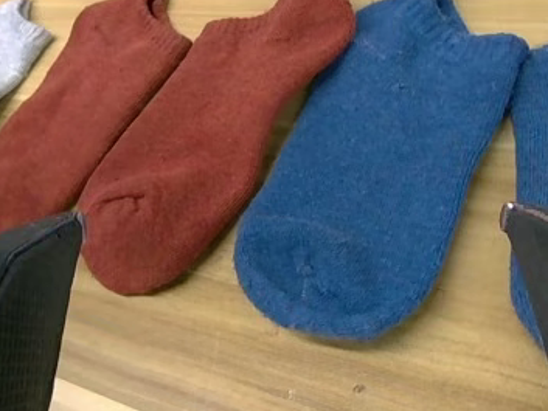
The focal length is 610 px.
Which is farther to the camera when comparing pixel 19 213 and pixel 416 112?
pixel 19 213

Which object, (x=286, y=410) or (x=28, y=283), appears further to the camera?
(x=286, y=410)

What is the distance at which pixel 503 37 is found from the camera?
0.254m

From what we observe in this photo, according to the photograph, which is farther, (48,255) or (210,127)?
(210,127)

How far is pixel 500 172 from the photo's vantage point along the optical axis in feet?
0.792

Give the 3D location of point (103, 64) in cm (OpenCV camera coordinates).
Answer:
(-10.1, -8.3, 34.8)

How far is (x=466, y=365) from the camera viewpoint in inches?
8.28

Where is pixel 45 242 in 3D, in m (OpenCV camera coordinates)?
(-0.032, 0.005, 0.085)

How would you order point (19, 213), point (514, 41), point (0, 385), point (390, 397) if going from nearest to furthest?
point (0, 385) → point (390, 397) → point (514, 41) → point (19, 213)

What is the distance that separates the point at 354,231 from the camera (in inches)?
9.50

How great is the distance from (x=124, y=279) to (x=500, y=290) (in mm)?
151

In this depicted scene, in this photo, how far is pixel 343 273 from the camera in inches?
9.10

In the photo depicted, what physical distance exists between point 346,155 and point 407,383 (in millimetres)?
96

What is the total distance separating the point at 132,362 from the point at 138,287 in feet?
0.101

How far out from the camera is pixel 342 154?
0.262 metres

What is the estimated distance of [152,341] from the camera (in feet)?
0.824

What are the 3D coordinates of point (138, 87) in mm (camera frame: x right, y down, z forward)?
(-74, -65, 326)

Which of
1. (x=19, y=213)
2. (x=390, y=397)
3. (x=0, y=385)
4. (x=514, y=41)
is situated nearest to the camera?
(x=0, y=385)

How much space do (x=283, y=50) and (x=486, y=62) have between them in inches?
3.70

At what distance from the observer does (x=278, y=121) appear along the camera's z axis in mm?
282

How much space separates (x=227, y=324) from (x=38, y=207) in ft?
0.411

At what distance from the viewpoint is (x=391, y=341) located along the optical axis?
22.2 centimetres

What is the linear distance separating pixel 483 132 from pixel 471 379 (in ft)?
0.315
